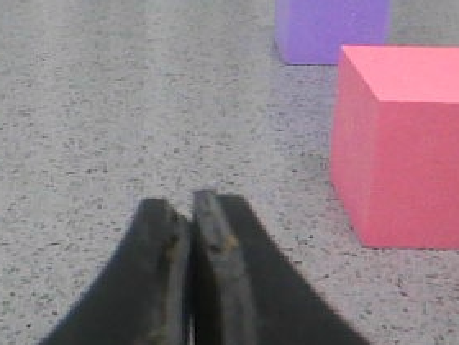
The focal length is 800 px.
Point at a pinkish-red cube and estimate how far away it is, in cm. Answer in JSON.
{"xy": [436, 127], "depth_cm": 28.9}
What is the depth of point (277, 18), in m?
0.53
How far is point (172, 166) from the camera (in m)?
0.36
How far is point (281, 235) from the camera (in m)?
0.31
